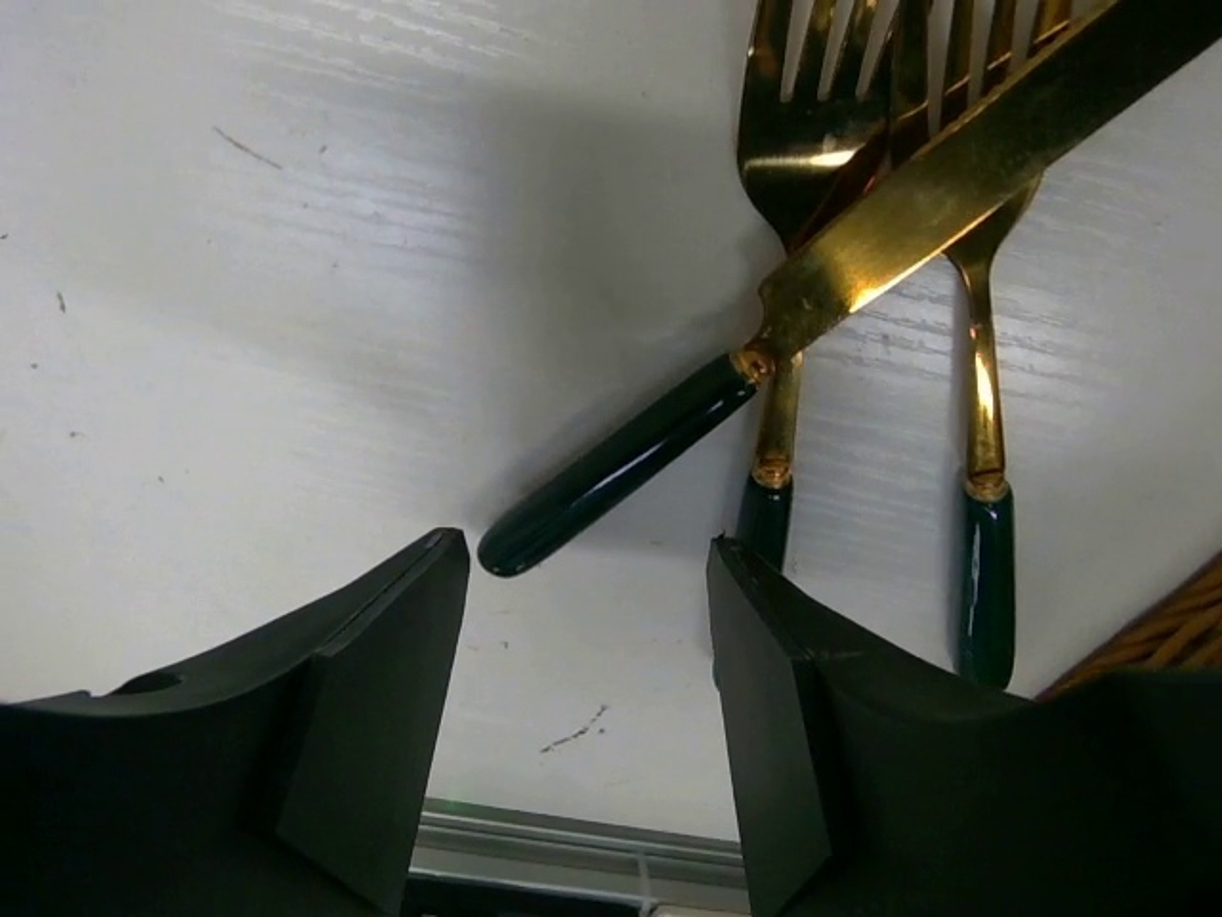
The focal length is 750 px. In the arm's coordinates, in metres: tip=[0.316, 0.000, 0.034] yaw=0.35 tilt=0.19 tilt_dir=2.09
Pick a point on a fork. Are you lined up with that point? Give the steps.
Fork: at (812, 151)
Spot straight below the gripper: (586, 490)
Offset right in the image ≈ 0.037 m
Offset up in the image ≈ 0.070 m
Image right, in the arm's axes = (cos(yaw), sin(yaw)) = (cos(0.35), sin(0.35)) = (0.939, 0.343)
Image up, in the arm's axes = (-sin(yaw), cos(yaw)) = (-0.343, 0.939)
Move = offset right · image right + offset up · image up = 0.037 · (0.939, 0.343) + 0.070 · (-0.343, 0.939) = (0.011, 0.078) m
Goal = tip + move = (0.316, 0.000) + (0.011, 0.078) = (0.327, 0.078) m
Distance to move = √(0.011² + 0.078²) = 0.079 m
Lined up (within 0.02 m)? 0.079 ≥ 0.02, so no
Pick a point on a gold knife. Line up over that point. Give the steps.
Gold knife: at (1110, 58)
Spot straight below the gripper: (586, 490)
Offset right in the image ≈ 0.076 m
Offset up in the image ≈ 0.085 m
Image right, in the arm's axes = (cos(yaw), sin(yaw)) = (cos(0.35), sin(0.35)) = (0.939, 0.343)
Image up, in the arm's axes = (-sin(yaw), cos(yaw)) = (-0.343, 0.939)
Move = offset right · image right + offset up · image up = 0.076 · (0.939, 0.343) + 0.085 · (-0.343, 0.939) = (0.042, 0.106) m
Goal = tip + move = (0.316, 0.000) + (0.042, 0.106) = (0.358, 0.106) m
Distance to move = √(0.042² + 0.106²) = 0.114 m
Lined up already (within 0.02 m)? 0.114 ≥ 0.02, so no
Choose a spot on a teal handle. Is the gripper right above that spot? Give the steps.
Teal handle: at (986, 602)
Spot straight below the gripper: (586, 490)
Offset right in the image ≈ 0.096 m
Offset up in the image ≈ -0.033 m
Image right, in the arm's axes = (cos(yaw), sin(yaw)) = (cos(0.35), sin(0.35)) = (0.939, 0.343)
Image up, in the arm's axes = (-sin(yaw), cos(yaw)) = (-0.343, 0.939)
Move = offset right · image right + offset up · image up = 0.096 · (0.939, 0.343) + (-0.033) · (-0.343, 0.939) = (0.101, 0.002) m
Goal = tip + move = (0.316, 0.000) + (0.101, 0.002) = (0.417, 0.002) m
Distance to move = √(0.101² + 0.002²) = 0.101 m
Lined up (within 0.02 m)? 0.101 ≥ 0.02, so no
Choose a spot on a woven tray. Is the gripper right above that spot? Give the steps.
Woven tray: at (1177, 635)
Spot straight below the gripper: (586, 490)
Offset right in the image ≈ 0.143 m
Offset up in the image ≈ -0.039 m
Image right, in the arm's axes = (cos(yaw), sin(yaw)) = (cos(0.35), sin(0.35)) = (0.939, 0.343)
Image up, in the arm's axes = (-sin(yaw), cos(yaw)) = (-0.343, 0.939)
Move = offset right · image right + offset up · image up = 0.143 · (0.939, 0.343) + (-0.039) · (-0.343, 0.939) = (0.148, 0.012) m
Goal = tip + move = (0.316, 0.000) + (0.148, 0.012) = (0.464, 0.012) m
Distance to move = √(0.148² + 0.012²) = 0.148 m
Lined up (within 0.02 m)? 0.148 ≥ 0.02, so no
